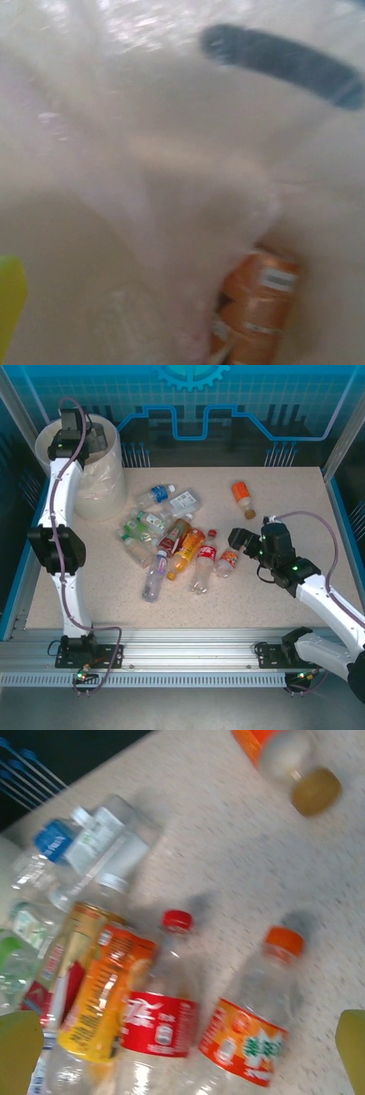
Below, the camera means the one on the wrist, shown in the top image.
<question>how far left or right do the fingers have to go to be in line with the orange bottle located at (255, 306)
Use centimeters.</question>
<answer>right by 4.2</answer>
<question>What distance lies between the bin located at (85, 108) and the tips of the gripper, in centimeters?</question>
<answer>14.1</answer>
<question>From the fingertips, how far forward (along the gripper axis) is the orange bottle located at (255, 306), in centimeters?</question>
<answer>11.9</answer>
